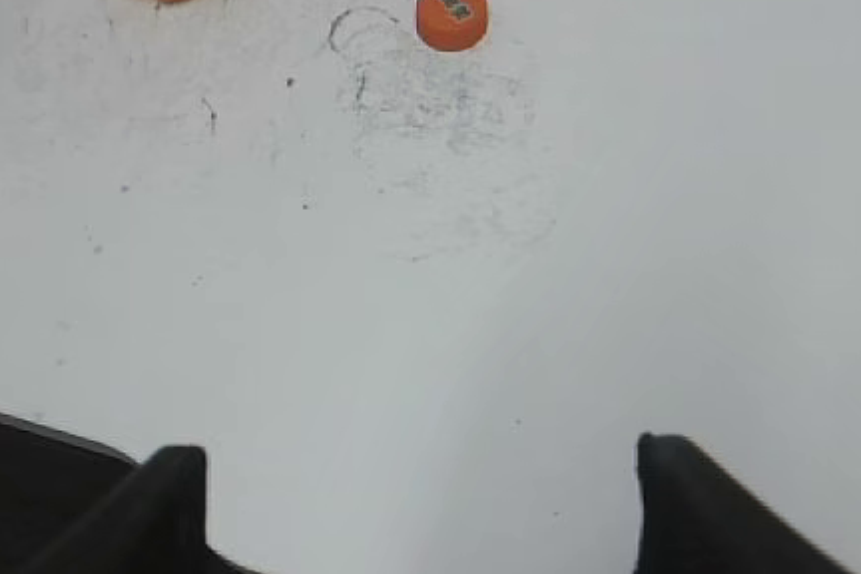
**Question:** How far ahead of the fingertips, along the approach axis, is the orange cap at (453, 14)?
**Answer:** roughly 30.3cm

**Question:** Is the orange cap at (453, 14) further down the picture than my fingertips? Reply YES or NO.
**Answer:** NO

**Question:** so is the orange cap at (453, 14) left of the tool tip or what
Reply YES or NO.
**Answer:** NO

